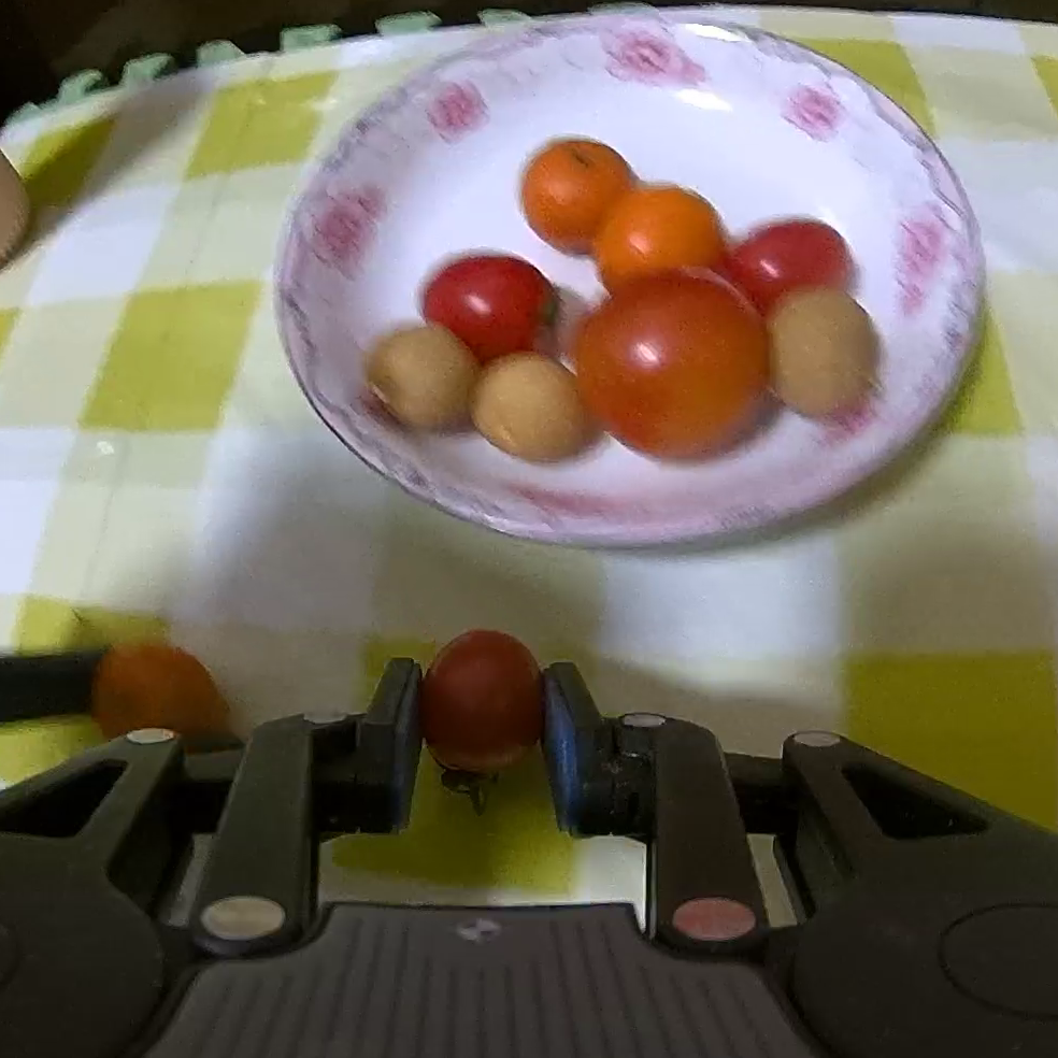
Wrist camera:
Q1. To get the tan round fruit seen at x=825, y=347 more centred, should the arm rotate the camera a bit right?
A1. yes

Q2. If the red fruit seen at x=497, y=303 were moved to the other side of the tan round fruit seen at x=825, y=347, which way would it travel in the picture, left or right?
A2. right

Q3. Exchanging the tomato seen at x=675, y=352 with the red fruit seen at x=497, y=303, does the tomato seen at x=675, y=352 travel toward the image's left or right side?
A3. left

